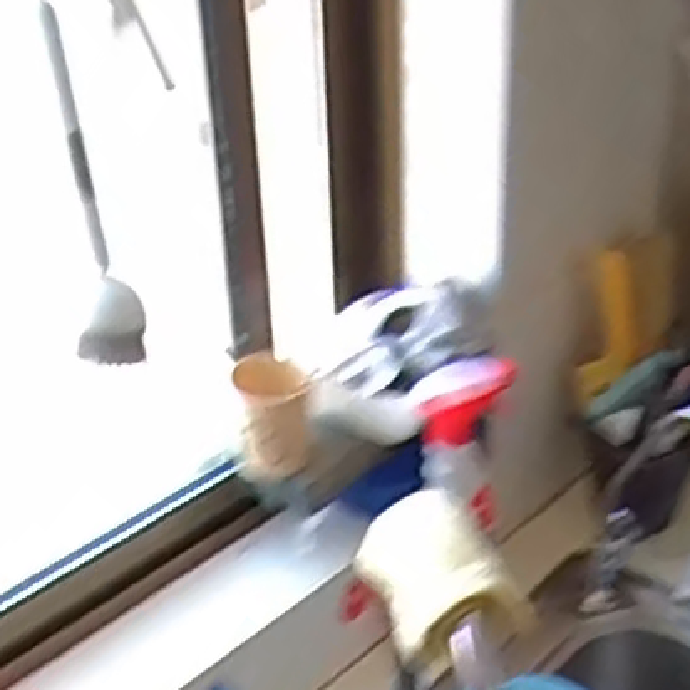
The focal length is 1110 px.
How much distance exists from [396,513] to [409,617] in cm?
6.9

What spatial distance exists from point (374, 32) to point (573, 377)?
391 mm

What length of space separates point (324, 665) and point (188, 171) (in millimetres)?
401

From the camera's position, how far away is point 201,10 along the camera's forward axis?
814mm

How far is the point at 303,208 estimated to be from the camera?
1033 mm

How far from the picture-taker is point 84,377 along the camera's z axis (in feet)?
2.977

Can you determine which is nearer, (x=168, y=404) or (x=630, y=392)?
(x=168, y=404)

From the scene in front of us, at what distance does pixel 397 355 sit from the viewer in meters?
0.981

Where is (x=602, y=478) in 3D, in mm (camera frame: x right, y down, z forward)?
(263, 136, 1110)

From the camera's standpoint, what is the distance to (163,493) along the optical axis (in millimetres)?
927

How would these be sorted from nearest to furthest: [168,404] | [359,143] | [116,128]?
[116,128], [168,404], [359,143]

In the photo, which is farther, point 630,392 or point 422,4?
point 630,392

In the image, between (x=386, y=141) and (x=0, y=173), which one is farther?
(x=386, y=141)

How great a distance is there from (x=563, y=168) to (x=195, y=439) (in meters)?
0.470

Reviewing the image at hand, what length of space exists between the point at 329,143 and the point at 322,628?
422 mm

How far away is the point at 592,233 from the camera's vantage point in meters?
1.164

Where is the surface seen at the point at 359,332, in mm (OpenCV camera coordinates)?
(13, -11, 1020)

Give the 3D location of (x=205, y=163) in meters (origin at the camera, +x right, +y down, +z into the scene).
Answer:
(-0.106, -0.137, 0.859)

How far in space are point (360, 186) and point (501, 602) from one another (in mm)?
523

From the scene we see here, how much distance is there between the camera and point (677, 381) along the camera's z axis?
1047 mm

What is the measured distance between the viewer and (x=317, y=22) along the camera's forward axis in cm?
94.1

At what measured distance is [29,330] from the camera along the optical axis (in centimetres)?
88.8

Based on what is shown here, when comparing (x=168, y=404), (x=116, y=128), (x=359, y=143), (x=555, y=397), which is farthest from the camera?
(x=555, y=397)
